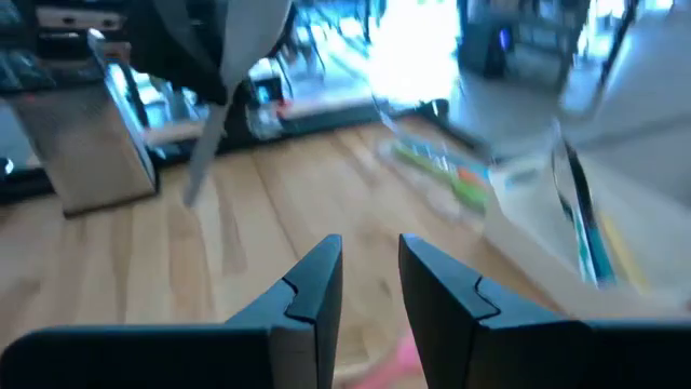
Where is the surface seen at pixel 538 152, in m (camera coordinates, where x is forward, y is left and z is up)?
(0.425, -0.238, 0.048)

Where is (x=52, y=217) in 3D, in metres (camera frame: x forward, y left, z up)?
(0.491, 0.411, -0.036)

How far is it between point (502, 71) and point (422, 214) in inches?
133.34

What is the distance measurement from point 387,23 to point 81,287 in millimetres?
4552

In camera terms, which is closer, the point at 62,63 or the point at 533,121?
the point at 62,63

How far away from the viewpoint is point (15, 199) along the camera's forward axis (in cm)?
52.4

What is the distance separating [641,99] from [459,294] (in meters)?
3.71

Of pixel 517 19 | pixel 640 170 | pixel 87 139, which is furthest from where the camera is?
pixel 517 19

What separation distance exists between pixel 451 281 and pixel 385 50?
429.9 cm

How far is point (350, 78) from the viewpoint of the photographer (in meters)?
3.33

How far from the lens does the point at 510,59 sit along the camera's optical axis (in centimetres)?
327.3

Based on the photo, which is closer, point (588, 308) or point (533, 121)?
point (588, 308)

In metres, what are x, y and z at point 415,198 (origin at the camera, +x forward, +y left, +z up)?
(0.504, -0.103, -0.008)

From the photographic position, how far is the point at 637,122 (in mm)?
2492

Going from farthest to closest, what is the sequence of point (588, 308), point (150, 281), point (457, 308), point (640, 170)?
point (640, 170) → point (150, 281) → point (588, 308) → point (457, 308)

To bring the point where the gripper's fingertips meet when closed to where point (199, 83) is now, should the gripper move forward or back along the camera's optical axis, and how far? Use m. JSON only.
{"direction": "forward", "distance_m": 0.123}

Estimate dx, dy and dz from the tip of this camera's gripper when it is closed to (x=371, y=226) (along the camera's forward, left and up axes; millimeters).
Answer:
(348, -27, -26)

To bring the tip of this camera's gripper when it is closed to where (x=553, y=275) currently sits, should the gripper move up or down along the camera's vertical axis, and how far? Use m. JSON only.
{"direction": "down", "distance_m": 0.062}

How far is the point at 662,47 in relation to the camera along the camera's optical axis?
3.86 m

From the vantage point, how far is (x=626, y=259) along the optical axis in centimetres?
35.7

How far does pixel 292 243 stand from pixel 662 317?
0.36 meters

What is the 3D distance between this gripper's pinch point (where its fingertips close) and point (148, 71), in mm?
219

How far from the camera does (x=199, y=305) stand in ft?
1.20

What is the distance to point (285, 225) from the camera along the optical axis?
464mm

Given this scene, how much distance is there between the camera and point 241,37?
0.21 meters

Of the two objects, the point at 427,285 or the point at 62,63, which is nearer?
the point at 427,285

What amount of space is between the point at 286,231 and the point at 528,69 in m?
3.55
